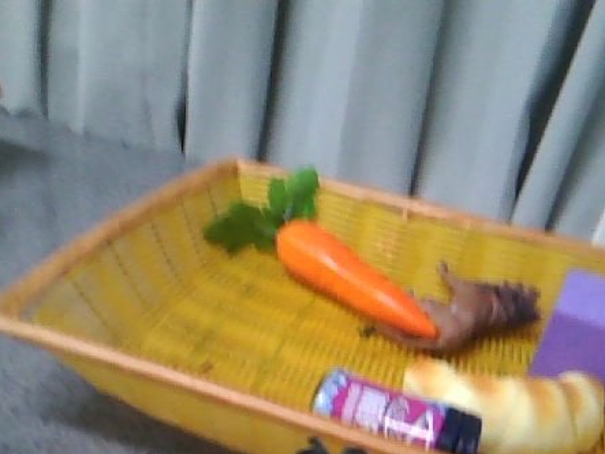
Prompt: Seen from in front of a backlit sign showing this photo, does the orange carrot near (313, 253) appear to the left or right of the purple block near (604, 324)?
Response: left

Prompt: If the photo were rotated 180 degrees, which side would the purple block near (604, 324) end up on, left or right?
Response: left

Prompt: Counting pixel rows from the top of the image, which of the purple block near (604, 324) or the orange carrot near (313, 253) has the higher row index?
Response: the purple block

